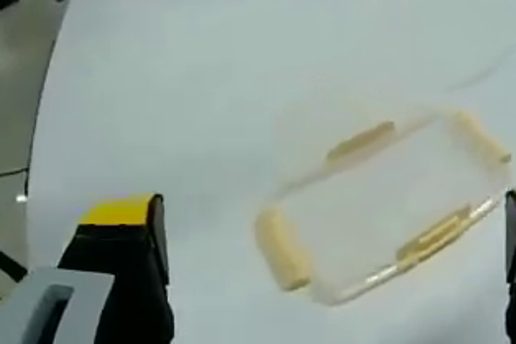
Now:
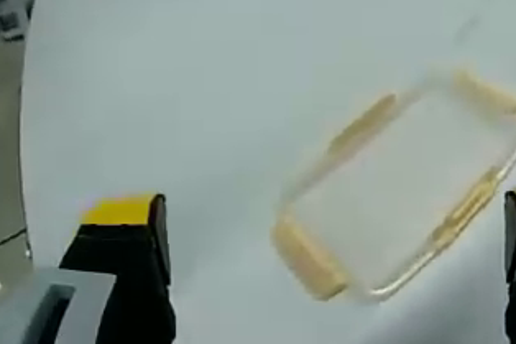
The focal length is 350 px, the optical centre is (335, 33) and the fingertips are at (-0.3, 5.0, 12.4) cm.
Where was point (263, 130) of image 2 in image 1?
[270, 131]
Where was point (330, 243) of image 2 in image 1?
[305, 241]
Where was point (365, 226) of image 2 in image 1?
[341, 233]
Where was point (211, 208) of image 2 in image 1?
[205, 190]
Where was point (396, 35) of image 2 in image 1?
[411, 69]
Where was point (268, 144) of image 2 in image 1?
[272, 144]
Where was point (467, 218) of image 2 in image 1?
[433, 247]
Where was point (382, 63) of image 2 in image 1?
[391, 92]
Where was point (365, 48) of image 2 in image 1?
[380, 76]
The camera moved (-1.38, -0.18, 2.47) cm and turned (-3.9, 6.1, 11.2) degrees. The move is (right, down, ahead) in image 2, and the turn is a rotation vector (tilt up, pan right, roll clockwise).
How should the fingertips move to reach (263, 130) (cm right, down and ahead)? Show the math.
In image 1: (270, 131)
Lens distortion: too large to triangulate
Depth ≈ 28.4 cm
Right of the camera ≈ -6.1 cm
Down from the camera ≈ 8.2 cm
Offset = (right, down, depth) − fingertips = (-6.1, 8.2, 28.4) − (-0.3, 5.0, 12.4) = (-5.8, 3.2, 16.0) cm
Between the fingers? no
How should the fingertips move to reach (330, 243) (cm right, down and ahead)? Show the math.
In image 1: (305, 241)
Lens distortion: significant, but it mostly cancels in the depth
Corrected for the turn = (305, 241) rotated by (3.9, -6.1, -11.2) degrees = (307, 217)
Parallax in y = 217 − 243 = -26 px
Pixels from centre = 217 − 33 = 184 px
Depth = (focal length × move down − pixels from centre × move ahead) ÷ parallax = (350 × (-0.18) − 184 × 2.47) ÷ (-26) = (-63 − 454.48) ÷ (-26) = -517.48 ÷ (-26) = 19.9 cm
Right of the camera ≈ -0.4 cm
Down from the camera ≈ 13.7 cm
Offset = (right, down, depth) − fingertips = (-0.4, 13.7, 19.9) − (-0.3, 5.0, 12.4) = (-0.1, 8.7, 7.5) cm
Between the fingers? no
